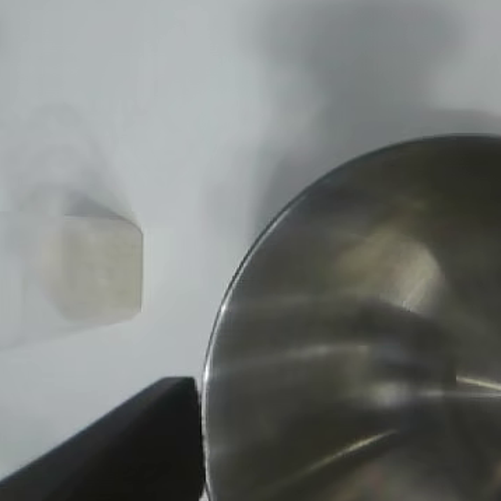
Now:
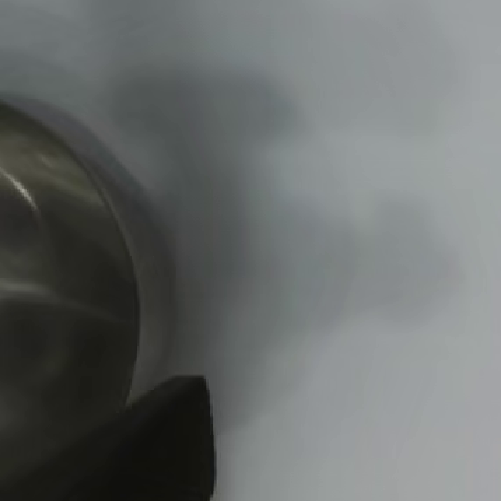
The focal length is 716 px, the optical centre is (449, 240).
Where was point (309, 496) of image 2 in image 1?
out of view
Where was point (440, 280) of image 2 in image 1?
out of view
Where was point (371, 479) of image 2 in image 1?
out of view
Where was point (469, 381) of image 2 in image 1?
out of view
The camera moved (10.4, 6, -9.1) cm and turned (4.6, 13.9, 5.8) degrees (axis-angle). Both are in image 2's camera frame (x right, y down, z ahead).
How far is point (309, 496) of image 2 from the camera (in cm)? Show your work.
Match in image 1: out of view, so can't triangulate
Estimated depth: about 36.4 cm
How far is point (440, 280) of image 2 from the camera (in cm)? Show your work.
Match in image 1: out of view, so can't triangulate
Estimated depth: about 36.9 cm
